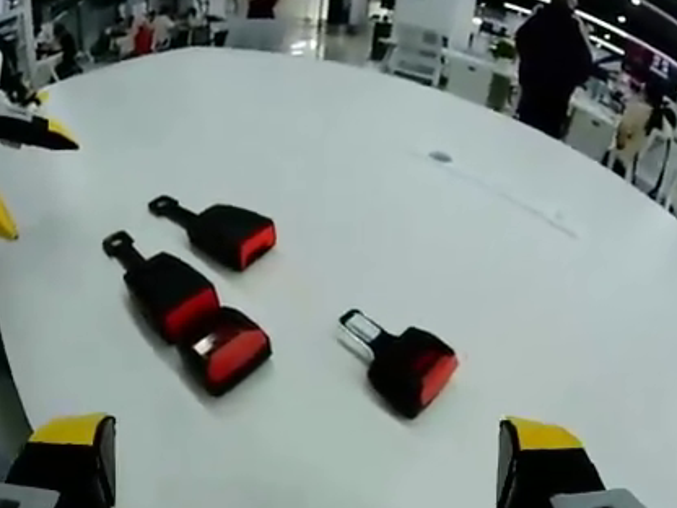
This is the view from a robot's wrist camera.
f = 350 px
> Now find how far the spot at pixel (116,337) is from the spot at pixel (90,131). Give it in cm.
53.9 centimetres.
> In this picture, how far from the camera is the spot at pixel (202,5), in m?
4.582 metres.
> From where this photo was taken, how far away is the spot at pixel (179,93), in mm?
722 millimetres.
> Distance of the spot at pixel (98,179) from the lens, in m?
0.382 metres.
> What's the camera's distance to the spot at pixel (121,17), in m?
4.185 metres.
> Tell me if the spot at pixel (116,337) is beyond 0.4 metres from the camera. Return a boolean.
False
